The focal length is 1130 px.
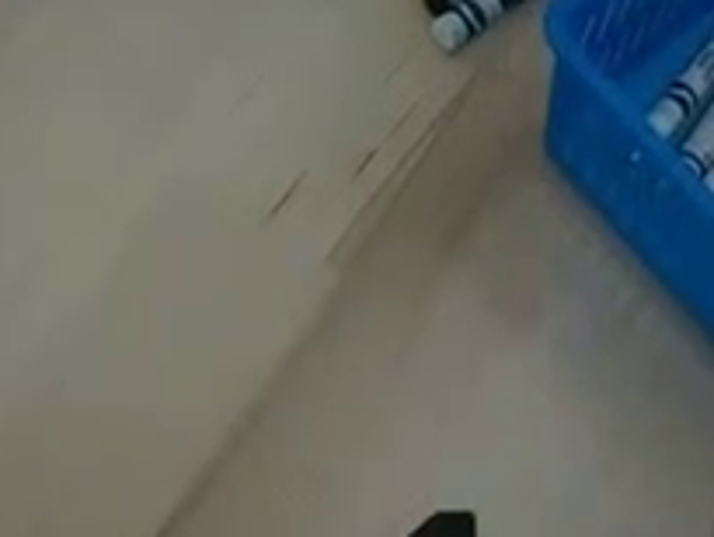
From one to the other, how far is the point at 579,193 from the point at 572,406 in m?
0.053

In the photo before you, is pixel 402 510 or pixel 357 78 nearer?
pixel 402 510

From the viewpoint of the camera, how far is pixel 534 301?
273mm

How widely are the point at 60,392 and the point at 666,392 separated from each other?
141 mm

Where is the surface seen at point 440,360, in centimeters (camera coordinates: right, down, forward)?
(2.0, 2.2, 26.6)

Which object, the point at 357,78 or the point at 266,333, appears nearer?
the point at 266,333

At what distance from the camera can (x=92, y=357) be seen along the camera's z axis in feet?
0.840

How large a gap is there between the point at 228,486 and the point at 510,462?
65 mm

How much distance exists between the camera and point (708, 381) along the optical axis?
0.273 meters

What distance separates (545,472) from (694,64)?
11.6 cm

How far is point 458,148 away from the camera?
284 mm

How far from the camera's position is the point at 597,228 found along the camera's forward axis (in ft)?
0.926

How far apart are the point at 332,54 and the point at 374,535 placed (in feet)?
0.388

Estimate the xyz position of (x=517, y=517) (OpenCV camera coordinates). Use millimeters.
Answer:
(38, 58, 256)

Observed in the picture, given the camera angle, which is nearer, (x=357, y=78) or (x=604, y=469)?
(x=604, y=469)

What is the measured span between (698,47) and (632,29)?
3.1cm

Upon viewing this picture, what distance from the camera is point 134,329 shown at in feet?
0.850

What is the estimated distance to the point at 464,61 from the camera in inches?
11.49

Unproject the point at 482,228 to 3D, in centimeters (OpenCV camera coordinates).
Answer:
(3.2, -1.0, 27.8)

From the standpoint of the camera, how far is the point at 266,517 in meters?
0.249

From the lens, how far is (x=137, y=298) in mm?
262
